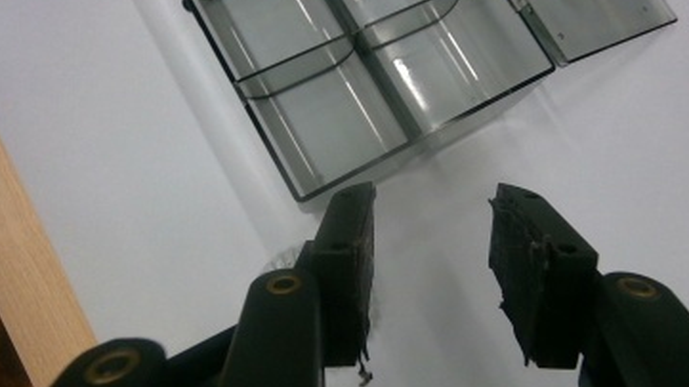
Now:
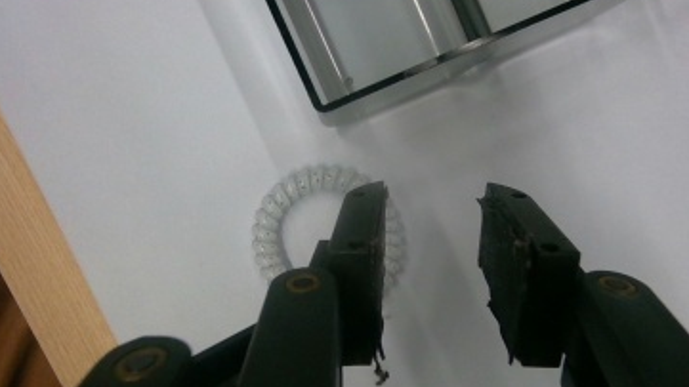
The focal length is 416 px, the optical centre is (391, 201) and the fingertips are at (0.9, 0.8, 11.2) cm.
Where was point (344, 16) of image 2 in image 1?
[313, 130]
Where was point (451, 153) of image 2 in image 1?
[408, 225]
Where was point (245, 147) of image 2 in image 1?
[240, 236]
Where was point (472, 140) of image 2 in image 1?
[423, 213]
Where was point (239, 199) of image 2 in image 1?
[236, 278]
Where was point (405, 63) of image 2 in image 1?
[363, 160]
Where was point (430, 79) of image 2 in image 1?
[383, 169]
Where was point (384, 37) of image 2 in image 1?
[345, 142]
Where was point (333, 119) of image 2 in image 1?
[309, 207]
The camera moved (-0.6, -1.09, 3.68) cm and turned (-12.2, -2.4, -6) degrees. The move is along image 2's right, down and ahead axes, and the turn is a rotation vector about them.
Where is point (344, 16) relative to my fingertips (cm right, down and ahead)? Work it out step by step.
Match in image 1: (313, 130)
Lens distortion: small, but the point shifts too little to triangulate reliably
Depth ~ 15.0 cm
Right of the camera = (x - centre x) * depth / focal length = (344 - 391) * 15.0 / 416 = -1.7 cm
Down from the camera = (y - centre y) * depth / focal length = (16 - 201) * 15.0 / 416 = -6.7 cm
Offset = (right, down, depth) - fingertips = (-1.7, -6.7, 15.0) - (0.9, 0.8, 11.2) = (-2.6, -7.5, 3.8) cm
Is that point where the fingertips would close? no
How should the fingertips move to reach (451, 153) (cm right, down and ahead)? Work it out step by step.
Match in image 1: (408, 225)
Lens distortion: small
Corrected for the turn = (408, 225) rotated by (12.2, 2.4, 6) degrees = (428, 139)
Shift in x = 428 - 451 = -23 px
Pixels from centre = 428 - 391 = 37 px
Depth = (focal length * move right - pixels from centre * move ahead) / shift = (416 * (-0.6) - 37 * 3.68) / (-23) = (-249.6 - 136.16) / (-23) = -385.76 / (-23) = 16.8 cm
Right of the camera = (x - centre x) * depth / focal length = (451 - 391) * 16.8 / 416 = 2.4 cm
Down from the camera = (y - centre y) * depth / focal length = (153 - 201) * 16.8 / 416 = -1.9 cm
Offset = (right, down, depth) - fingertips = (2.4, -1.9, 16.8) - (0.9, 0.8, 11.2) = (1.5, -2.7, 5.6) cm
Is that point where the fingertips would close? no
